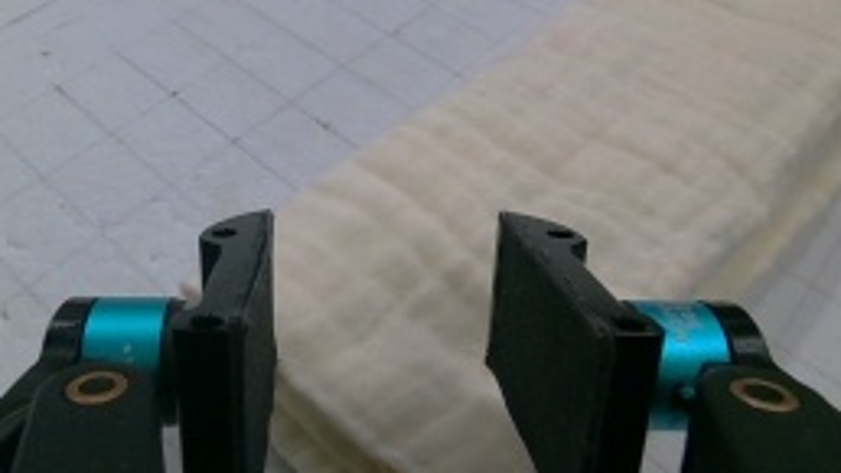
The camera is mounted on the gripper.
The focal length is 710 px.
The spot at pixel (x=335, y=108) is 0.0 centimeters above the table.
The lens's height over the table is 12.7 centimeters.
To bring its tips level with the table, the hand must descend 3.1 centimeters.
